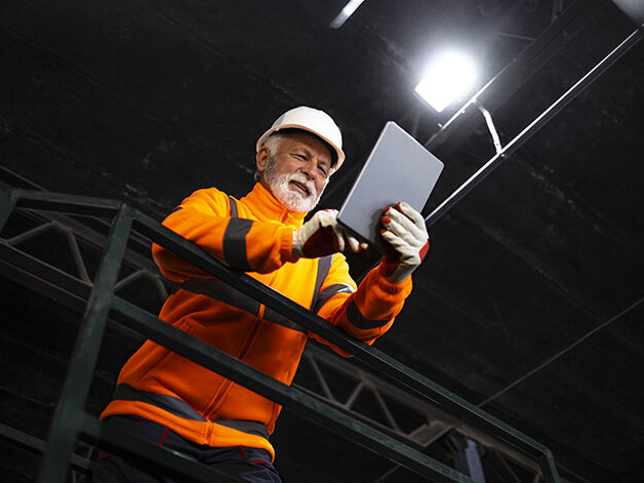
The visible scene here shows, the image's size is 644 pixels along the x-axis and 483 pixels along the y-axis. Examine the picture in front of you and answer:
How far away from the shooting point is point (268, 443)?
2035mm

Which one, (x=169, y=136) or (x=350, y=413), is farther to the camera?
(x=350, y=413)

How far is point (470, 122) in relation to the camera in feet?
15.9

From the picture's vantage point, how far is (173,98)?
513cm

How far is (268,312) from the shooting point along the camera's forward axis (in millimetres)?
2179

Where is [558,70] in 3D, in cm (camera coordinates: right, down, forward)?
(174, -126, 492)

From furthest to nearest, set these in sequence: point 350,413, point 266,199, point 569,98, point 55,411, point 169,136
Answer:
point 350,413, point 169,136, point 569,98, point 266,199, point 55,411

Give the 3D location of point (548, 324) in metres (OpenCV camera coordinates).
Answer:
(2.16, 0.79, 6.37)

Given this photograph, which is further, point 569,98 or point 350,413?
point 350,413

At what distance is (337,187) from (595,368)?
340 centimetres

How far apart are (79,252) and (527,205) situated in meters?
3.83

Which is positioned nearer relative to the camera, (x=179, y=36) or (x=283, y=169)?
(x=283, y=169)

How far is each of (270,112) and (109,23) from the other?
132 centimetres

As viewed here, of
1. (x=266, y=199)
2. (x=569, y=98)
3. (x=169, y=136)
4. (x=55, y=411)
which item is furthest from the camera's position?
(x=169, y=136)

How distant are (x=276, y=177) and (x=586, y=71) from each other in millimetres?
3330

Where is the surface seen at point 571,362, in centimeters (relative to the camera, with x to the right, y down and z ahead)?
(249, 121, 666)

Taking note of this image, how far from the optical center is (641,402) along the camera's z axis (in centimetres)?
704

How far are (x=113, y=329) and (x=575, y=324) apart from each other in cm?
446

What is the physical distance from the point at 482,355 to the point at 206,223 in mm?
5268

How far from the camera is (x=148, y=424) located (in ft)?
6.07

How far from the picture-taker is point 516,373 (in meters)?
6.84

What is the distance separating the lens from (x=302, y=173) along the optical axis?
2615mm

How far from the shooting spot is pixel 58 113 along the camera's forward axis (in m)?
5.25
